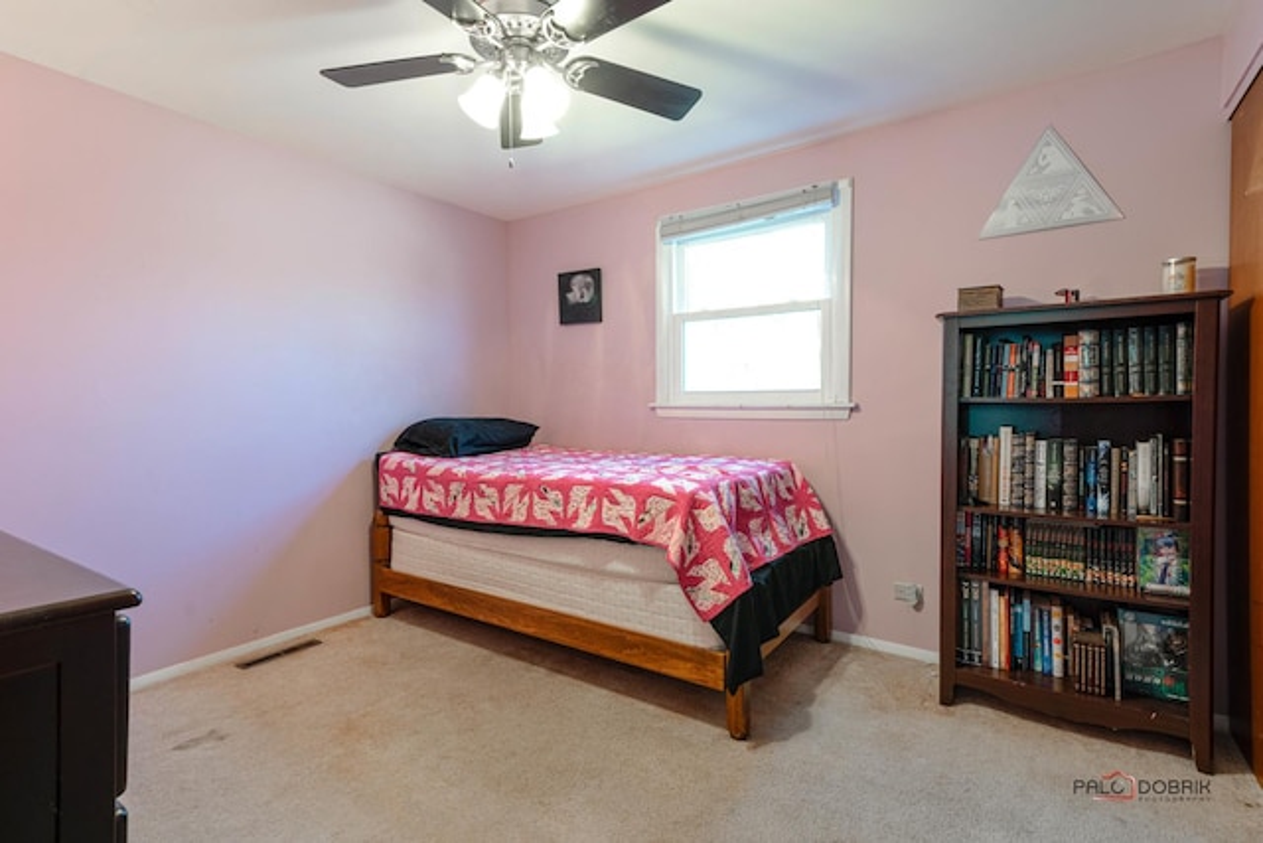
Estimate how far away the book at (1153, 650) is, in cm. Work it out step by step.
Endpoints: (1153, 613), (1153, 698)
Physical size ≈ 28.1 cm
Size in pixels = 698 − 613 = 85 px
Focal length ≈ 590 px
Distance from the camera = focal length × physical size ÷ size in pixels = 590 × 28.1 ÷ 85 = 195.0 cm
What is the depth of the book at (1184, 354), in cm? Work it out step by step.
Endpoints: (1183, 322), (1183, 395)
Physical size ≈ 22.6 cm
Size in pixels = 395 − 322 = 73 px
Distance from the camera = focal length × physical size ÷ size in pixels = 590 × 22.6 ÷ 73 = 182.7 cm
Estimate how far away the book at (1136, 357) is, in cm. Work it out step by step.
Endpoints: (1134, 326), (1136, 396)
Physical size ≈ 22.6 cm
Size in pixels = √((1136 − 1134)² + (396 − 326)²) = 70 px
Distance from the camera = focal length × physical size ÷ size in pixels = 590 × 22.6 ÷ 70 = 190.5 cm
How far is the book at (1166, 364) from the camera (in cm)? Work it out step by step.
Endpoints: (1166, 324), (1166, 395)
Physical size ≈ 22.4 cm
Size in pixels = 395 − 324 = 71 px
Distance from the camera = focal length × physical size ÷ size in pixels = 590 × 22.4 ÷ 71 = 186.1 cm
